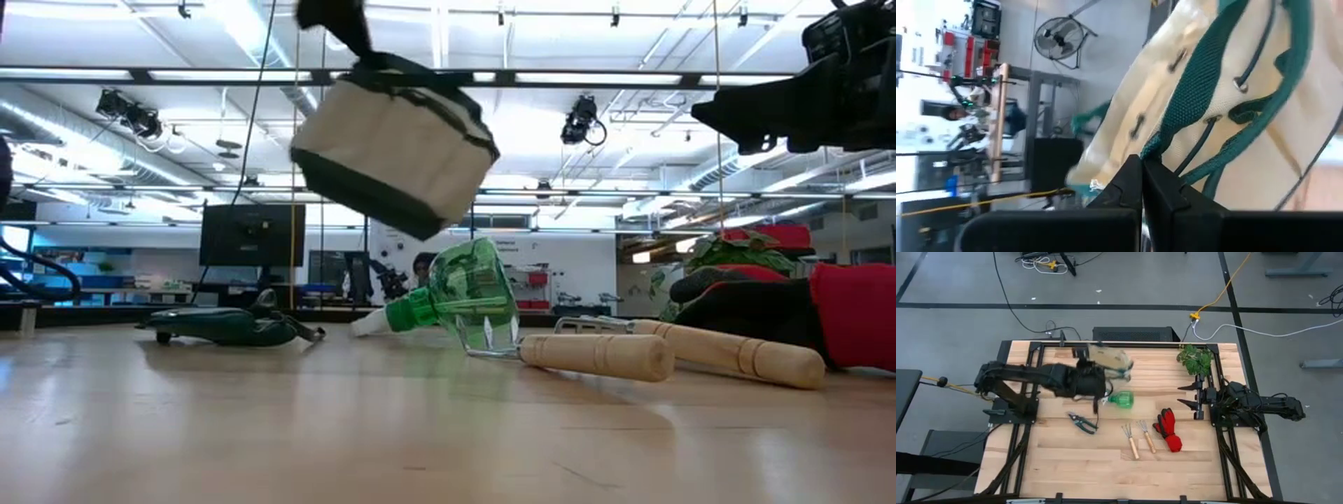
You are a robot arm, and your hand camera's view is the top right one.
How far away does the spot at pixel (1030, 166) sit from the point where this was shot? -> about 224.6 centimeters
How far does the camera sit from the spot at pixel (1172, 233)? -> about 6.1 centimeters
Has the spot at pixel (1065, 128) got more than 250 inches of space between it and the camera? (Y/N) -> N
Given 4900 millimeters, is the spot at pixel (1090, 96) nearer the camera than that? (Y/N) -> Y
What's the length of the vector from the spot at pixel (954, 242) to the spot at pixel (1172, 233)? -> about 274.9 centimeters
